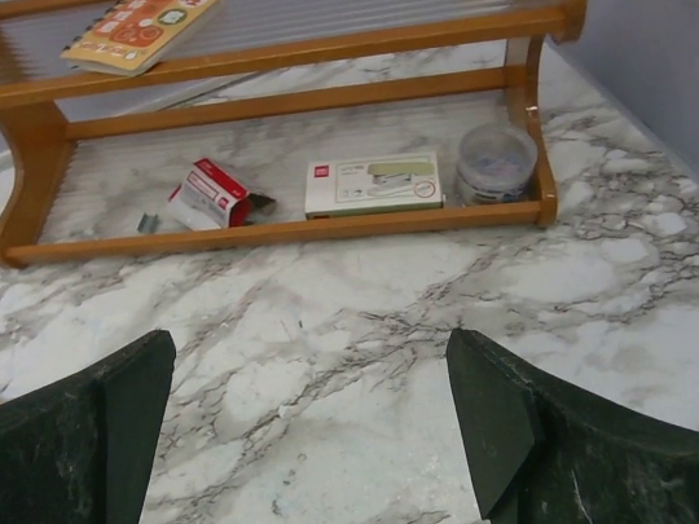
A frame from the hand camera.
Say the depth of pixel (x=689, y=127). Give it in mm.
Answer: 455
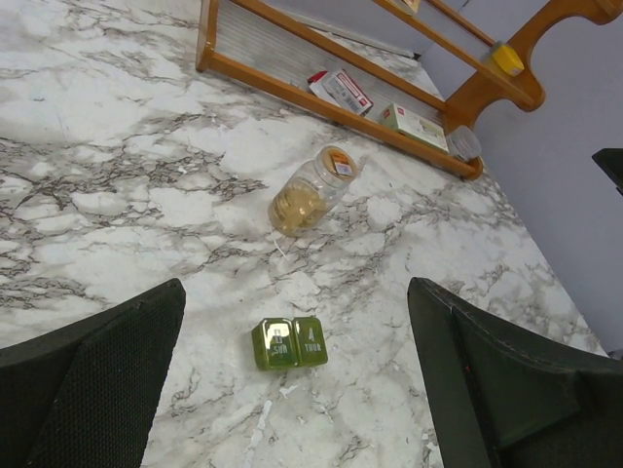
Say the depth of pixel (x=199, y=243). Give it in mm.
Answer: 335
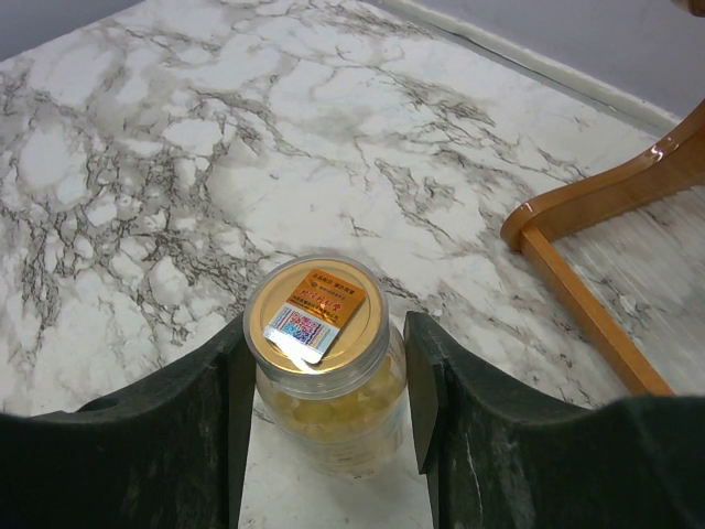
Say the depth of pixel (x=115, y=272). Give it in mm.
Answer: 287
